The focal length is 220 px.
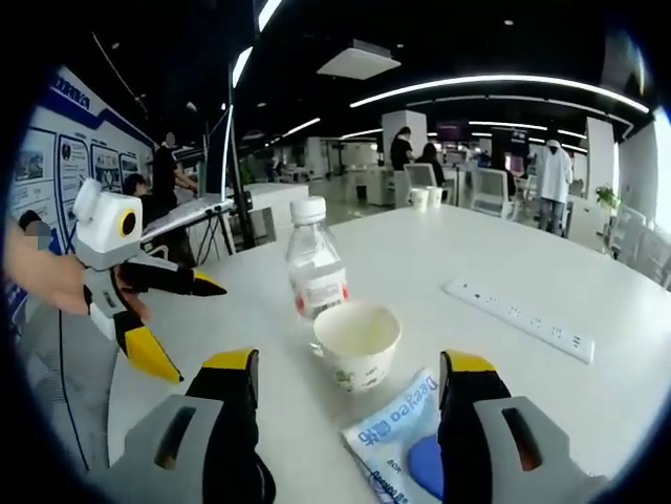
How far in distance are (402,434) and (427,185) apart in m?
2.83

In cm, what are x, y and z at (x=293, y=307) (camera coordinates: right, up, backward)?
(-8.5, -8.2, -33.8)

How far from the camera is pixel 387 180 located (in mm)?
4182

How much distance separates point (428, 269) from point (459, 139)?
3.15m

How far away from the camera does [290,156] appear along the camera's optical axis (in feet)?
15.67

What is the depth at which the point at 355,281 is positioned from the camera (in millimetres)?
397

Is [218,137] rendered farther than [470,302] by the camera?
Yes

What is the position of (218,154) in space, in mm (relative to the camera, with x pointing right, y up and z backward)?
(-342, 270, -476)

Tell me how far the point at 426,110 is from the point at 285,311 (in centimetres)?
626.7

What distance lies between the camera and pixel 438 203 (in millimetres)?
890

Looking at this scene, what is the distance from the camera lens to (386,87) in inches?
142.18

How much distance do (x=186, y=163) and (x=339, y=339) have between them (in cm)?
536.8

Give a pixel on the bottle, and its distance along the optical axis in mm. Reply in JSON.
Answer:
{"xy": [314, 278], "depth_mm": 197}

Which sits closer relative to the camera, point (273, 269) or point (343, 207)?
point (273, 269)

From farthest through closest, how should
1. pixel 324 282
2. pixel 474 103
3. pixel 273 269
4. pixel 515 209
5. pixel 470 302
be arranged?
pixel 474 103
pixel 515 209
pixel 273 269
pixel 470 302
pixel 324 282

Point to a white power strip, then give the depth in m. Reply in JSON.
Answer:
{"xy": [519, 315], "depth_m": 0.255}

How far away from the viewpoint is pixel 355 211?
13.608ft

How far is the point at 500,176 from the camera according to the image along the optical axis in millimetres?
1741

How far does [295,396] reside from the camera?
0.629 ft
